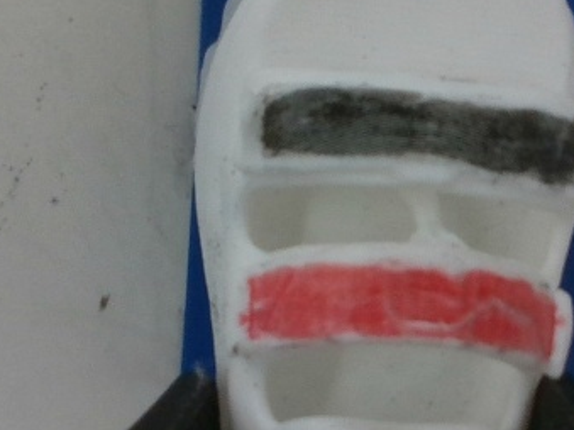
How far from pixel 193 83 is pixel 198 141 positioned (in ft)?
0.052

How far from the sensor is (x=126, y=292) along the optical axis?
0.501 ft

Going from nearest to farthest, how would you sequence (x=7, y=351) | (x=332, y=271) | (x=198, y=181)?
(x=332, y=271) < (x=198, y=181) < (x=7, y=351)

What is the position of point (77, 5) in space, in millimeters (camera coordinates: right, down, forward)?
(-36, -36, 136)

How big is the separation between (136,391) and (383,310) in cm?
8.5

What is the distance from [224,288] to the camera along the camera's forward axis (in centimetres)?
10.3

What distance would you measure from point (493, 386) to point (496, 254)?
0.055 ft

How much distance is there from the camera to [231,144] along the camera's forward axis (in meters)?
0.098

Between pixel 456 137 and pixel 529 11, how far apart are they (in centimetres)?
2.1

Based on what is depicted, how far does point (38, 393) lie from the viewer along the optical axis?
0.520 feet

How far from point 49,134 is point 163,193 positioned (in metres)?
0.023

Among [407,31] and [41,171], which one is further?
[41,171]

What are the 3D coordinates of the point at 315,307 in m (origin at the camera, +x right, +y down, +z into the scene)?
(0.003, 0.011, 0.092)

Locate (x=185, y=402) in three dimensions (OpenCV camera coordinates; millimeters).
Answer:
(-14, 26, 106)

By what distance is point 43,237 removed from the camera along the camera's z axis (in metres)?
0.148

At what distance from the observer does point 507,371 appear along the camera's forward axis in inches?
3.78

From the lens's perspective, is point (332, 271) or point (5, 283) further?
point (5, 283)

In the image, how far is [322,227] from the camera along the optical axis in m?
0.097

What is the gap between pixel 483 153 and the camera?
92 millimetres

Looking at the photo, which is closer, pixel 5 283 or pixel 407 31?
pixel 407 31

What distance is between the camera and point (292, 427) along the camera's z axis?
3.67 inches

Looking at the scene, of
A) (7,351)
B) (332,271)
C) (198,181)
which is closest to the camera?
(332,271)

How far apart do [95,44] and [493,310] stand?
0.085m
